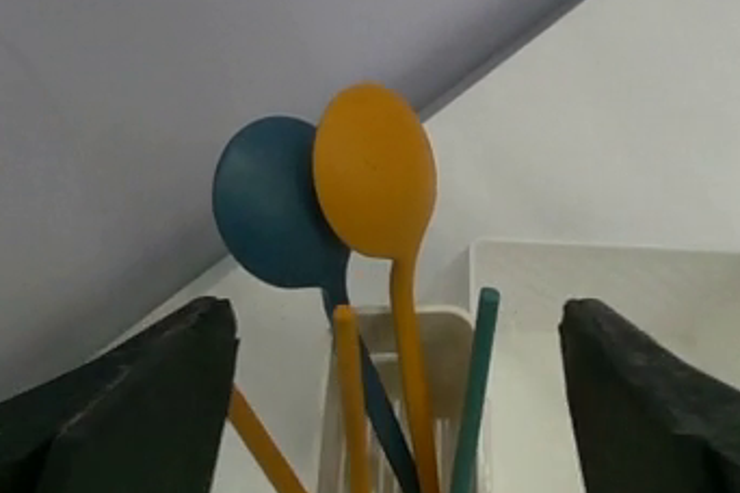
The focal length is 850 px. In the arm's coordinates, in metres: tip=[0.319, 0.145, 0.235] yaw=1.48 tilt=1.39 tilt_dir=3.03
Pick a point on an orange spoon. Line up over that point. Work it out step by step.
Orange spoon: pixel (373, 156)
Going straight down, the gripper lands at: (365, 448)
Gap right in the picture ≈ -0.003 m
Gap up in the picture ≈ 0.055 m
Picture right, in the arm's axes = (cos(yaw), sin(yaw)) = (cos(1.48), sin(1.48)) = (0.091, 0.996)
Picture up, in the arm's axes = (-sin(yaw), cos(yaw)) = (-0.996, 0.091)
Move = gap right × picture right + gap up × picture up = -0.003 × (0.091, 0.996) + 0.055 × (-0.996, 0.091) = (-0.055, 0.002) m
Goal = tip + move = (0.319, 0.145) + (-0.055, 0.002) = (0.264, 0.147) m
Distance to move = √((-0.055)² + 0.002²) = 0.055 m
Lined up to begin with (within 0.02 m)? 0.055 ≥ 0.02, so no
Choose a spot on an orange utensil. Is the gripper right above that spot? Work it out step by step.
Orange utensil: pixel (345, 323)
Going straight down, the gripper lands at: (365, 448)
Gap right in the picture ≈ -0.008 m
Gap up in the picture ≈ 0.027 m
Picture right, in the arm's axes = (cos(yaw), sin(yaw)) = (cos(1.48), sin(1.48)) = (0.091, 0.996)
Picture up, in the arm's axes = (-sin(yaw), cos(yaw)) = (-0.996, 0.091)
Move = gap right × picture right + gap up × picture up = -0.008 × (0.091, 0.996) + 0.027 × (-0.996, 0.091) = (-0.028, -0.006) m
Goal = tip + move = (0.319, 0.145) + (-0.028, -0.006) = (0.291, 0.139) m
Distance to move = √((-0.028)² + (-0.006)²) = 0.029 m
Lined up (within 0.02 m)? 0.029 ≥ 0.02, so no
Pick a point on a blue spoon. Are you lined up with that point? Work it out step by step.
Blue spoon: pixel (269, 215)
Going straight down, the gripper lands at: (365, 448)
Gap right in the picture ≈ -0.027 m
Gap up in the picture ≈ 0.042 m
Picture right, in the arm's axes = (cos(yaw), sin(yaw)) = (cos(1.48), sin(1.48)) = (0.091, 0.996)
Picture up, in the arm's axes = (-sin(yaw), cos(yaw)) = (-0.996, 0.091)
Move = gap right × picture right + gap up × picture up = -0.027 × (0.091, 0.996) + 0.042 × (-0.996, 0.091) = (-0.044, -0.023) m
Goal = tip + move = (0.319, 0.145) + (-0.044, -0.023) = (0.275, 0.122) m
Distance to move = √((-0.044)² + (-0.023)²) = 0.050 m
Lined up (within 0.02 m)? 0.050 ≥ 0.02, so no
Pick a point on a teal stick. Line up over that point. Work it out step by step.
Teal stick: pixel (466, 457)
Going straight down, the gripper lands at: (365, 448)
Gap right in the picture ≈ 0.024 m
Gap up in the picture ≈ -0.009 m
Picture right, in the arm's axes = (cos(yaw), sin(yaw)) = (cos(1.48), sin(1.48)) = (0.091, 0.996)
Picture up, in the arm's axes = (-sin(yaw), cos(yaw)) = (-0.996, 0.091)
Move = gap right × picture right + gap up × picture up = 0.024 × (0.091, 0.996) + (-0.009) × (-0.996, 0.091) = (0.011, 0.023) m
Goal = tip + move = (0.319, 0.145) + (0.011, 0.023) = (0.330, 0.168) m
Distance to move = √(0.011² + 0.023²) = 0.025 m
Lined up to begin with (within 0.02 m)? 0.025 ≥ 0.02, so no
